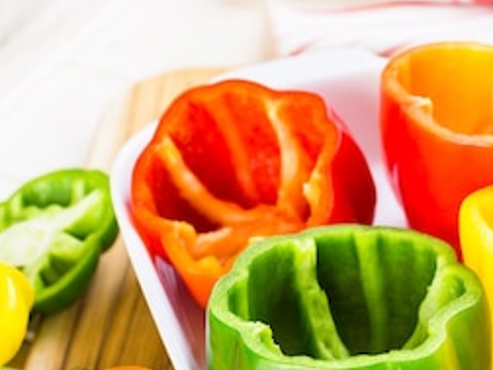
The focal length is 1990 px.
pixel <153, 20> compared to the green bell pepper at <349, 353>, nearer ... the green bell pepper at <349, 353>
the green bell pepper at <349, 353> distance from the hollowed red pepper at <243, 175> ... 10.0 cm
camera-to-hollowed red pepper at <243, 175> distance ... 76.1 cm
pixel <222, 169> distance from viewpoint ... 76.0 cm
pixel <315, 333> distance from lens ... 68.0 cm
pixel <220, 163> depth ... 76.0 cm
